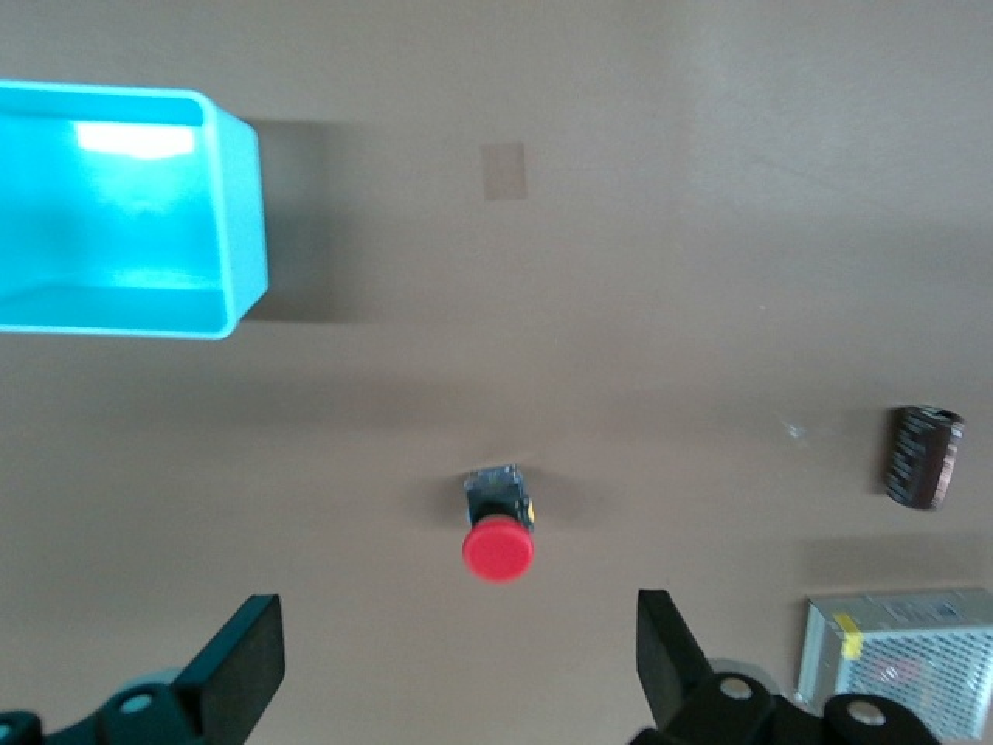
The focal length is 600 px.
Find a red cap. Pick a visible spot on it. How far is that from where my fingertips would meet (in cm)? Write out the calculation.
Where the fingertips would meet: pixel (463, 606), depth: about 16.4 cm
Red cap: pixel (498, 550), depth: about 32.2 cm
Ahead = object depth - fingertip depth = 32.2 - 16.4 = 15.8 cm
Right of the fingertips: about 0.9 cm
Down from the fingertips: about 2.9 cm
Straight-line distance = sqrt(ahead^2 + right^2 + down^2) = sqrt(15.8^2 + 0.9^2 + 2.9^2) = 16.1 cm
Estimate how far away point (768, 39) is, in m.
0.313
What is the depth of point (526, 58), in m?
0.313
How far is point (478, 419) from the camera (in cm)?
37.9
